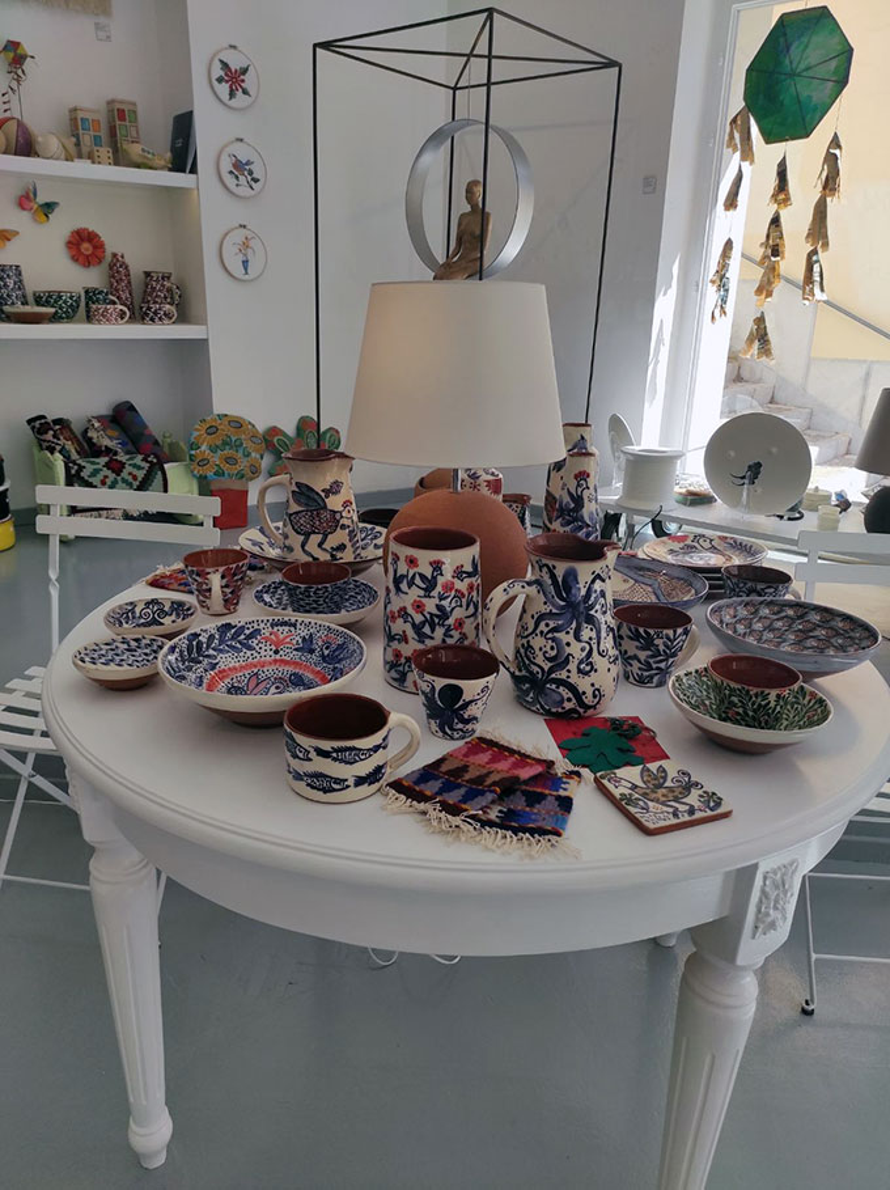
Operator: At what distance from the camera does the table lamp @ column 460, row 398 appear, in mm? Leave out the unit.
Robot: 1545
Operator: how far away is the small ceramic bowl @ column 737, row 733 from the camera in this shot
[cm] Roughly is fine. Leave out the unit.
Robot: 137
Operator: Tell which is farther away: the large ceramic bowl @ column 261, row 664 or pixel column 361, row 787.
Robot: large ceramic bowl @ column 261, row 664
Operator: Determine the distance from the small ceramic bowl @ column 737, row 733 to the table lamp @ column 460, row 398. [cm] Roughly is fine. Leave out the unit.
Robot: 55
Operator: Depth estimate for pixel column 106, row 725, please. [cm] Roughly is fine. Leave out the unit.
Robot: 144
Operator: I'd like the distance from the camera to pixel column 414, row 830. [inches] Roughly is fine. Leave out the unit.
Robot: 50
